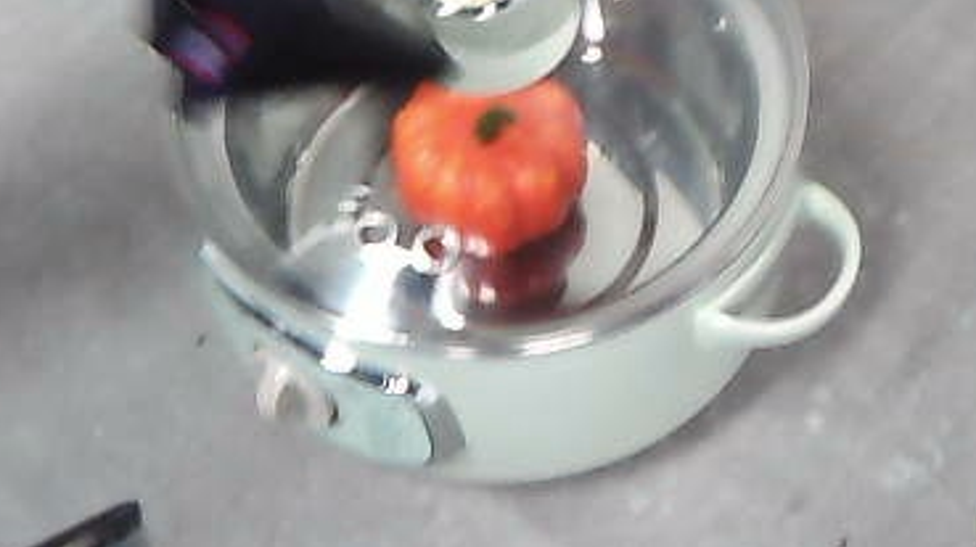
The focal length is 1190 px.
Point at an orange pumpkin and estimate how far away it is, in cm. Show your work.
Position in the image: (488, 165)
Endpoints: (398, 170), (586, 166)
Size in the image = sqrt((586 - 398)^2 + (170 - 166)^2) = 188 px
True size: about 7.6 cm
Distance = focal length * true size / size in the image = 1190 * 7.6 / 188 = 48.1 cm
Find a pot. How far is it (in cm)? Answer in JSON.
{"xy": [546, 360], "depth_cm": 39.7}
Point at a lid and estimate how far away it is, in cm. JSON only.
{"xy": [683, 64], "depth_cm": 51.6}
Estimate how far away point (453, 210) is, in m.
0.477
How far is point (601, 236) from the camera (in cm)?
54.0
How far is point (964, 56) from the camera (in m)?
0.618
